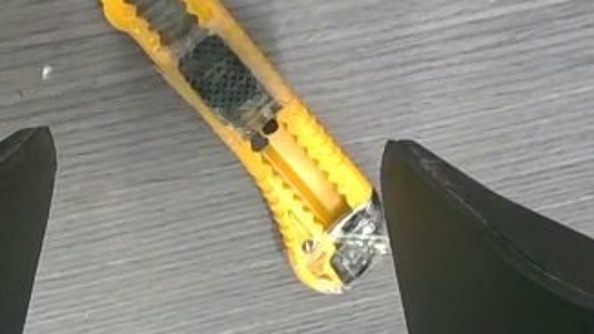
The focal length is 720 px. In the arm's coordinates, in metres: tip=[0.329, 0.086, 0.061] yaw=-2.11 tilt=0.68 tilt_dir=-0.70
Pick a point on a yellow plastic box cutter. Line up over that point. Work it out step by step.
Yellow plastic box cutter: at (197, 74)
Spot straight below the gripper: (197, 111)
Error right in the image: about 0.000 m
Error up in the image: about 0.010 m
Image right, in the arm's axes = (cos(yaw), sin(yaw)) = (cos(-2.11), sin(-2.11)) = (-0.513, -0.858)
Image up, in the arm's axes = (-sin(yaw), cos(yaw)) = (0.858, -0.513)
Move = error right * image right + error up * image up = 0.000 * (-0.513, -0.858) + 0.010 * (0.858, -0.513) = (0.009, -0.005) m
Goal = tip + move = (0.329, 0.086) + (0.009, -0.005) = (0.338, 0.081) m
Length of the move = sqrt(0.009^2 + (-0.005)^2) = 0.010 m
Lined up before the move (within 0.02 m)? 0.010 < 0.02, so yes
